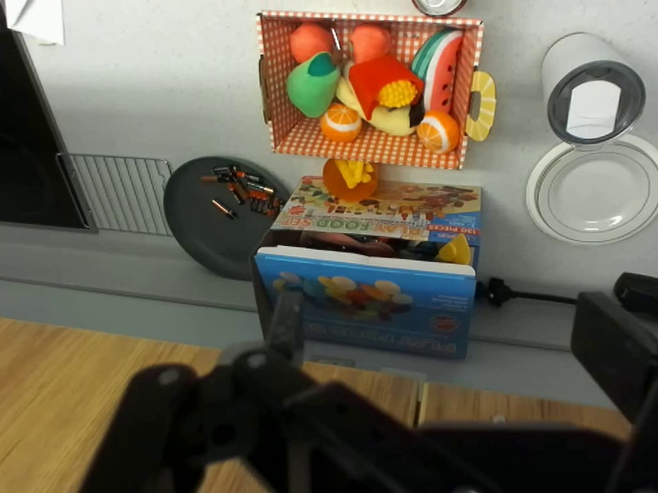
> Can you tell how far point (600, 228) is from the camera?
Roughly 69.2 centimetres from the viewpoint.
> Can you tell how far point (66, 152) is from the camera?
Roughly 84.6 centimetres from the viewpoint.
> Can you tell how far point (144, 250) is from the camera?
Roughly 94.8 centimetres from the viewpoint.
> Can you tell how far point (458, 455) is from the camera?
Roughly 8.4 centimetres from the viewpoint.
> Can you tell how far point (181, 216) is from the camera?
Roughly 83.5 centimetres from the viewpoint.
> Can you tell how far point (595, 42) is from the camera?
Roughly 53.0 centimetres from the viewpoint.
